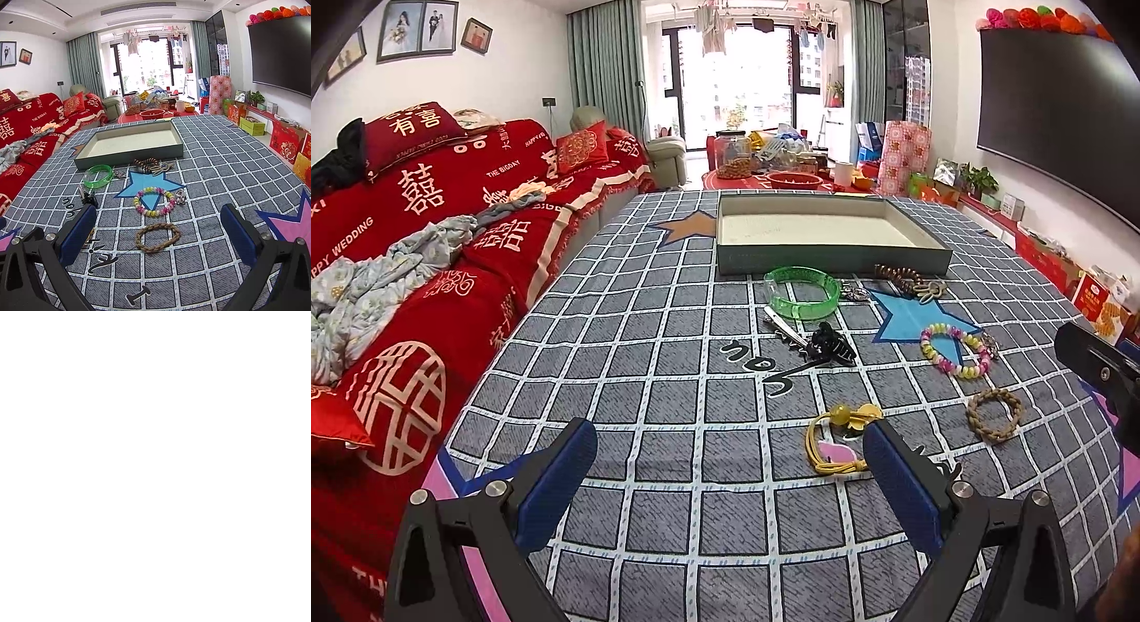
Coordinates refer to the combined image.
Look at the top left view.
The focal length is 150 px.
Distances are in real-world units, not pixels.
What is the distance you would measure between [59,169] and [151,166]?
0.298 metres

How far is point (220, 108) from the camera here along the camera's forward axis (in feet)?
8.255

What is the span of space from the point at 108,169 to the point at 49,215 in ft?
0.594

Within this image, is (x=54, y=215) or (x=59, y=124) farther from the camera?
(x=59, y=124)

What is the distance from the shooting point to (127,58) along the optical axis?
12.839ft

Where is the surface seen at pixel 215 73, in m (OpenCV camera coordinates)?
(1.361, -1.901, 2.812)

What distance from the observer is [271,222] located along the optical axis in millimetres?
161

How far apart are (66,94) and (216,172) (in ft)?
11.517

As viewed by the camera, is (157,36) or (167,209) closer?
(167,209)

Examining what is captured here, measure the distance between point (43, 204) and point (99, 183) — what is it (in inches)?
6.18

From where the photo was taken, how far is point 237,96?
235.3cm

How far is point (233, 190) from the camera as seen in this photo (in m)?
0.241

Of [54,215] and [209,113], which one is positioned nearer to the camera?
[54,215]

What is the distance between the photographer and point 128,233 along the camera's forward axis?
0.194m

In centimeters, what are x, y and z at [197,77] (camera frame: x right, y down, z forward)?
(99.3, -192.7, 313.6)

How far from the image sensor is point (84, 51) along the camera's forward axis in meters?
2.598

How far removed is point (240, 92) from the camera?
2.287 metres
